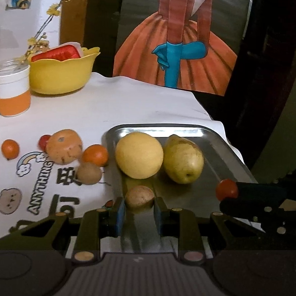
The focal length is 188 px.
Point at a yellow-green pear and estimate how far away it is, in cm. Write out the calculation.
Location: (184, 162)
Edge pixels: (173, 181), (190, 140)
Size in pixels = sqrt((190 - 173)^2 + (181 - 140)^2) = 44 px
Real size ≈ 5.3 cm
Depth = focal length * real size / size in pixels = 188 * 5.3 / 44 = 22.6 cm
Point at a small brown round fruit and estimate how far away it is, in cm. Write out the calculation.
Location: (139, 196)
Edge pixels: (134, 186), (144, 210)
Size in pixels = sqrt((144 - 134)^2 + (210 - 186)^2) = 26 px
Real size ≈ 2.2 cm
Depth = focal length * real size / size in pixels = 188 * 2.2 / 26 = 15.9 cm
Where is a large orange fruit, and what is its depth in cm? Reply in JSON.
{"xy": [64, 146], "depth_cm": 21.3}
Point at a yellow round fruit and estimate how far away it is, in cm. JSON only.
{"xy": [139, 158], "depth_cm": 20.7}
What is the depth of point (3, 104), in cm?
28.3
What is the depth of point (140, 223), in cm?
18.4
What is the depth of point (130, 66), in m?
0.74
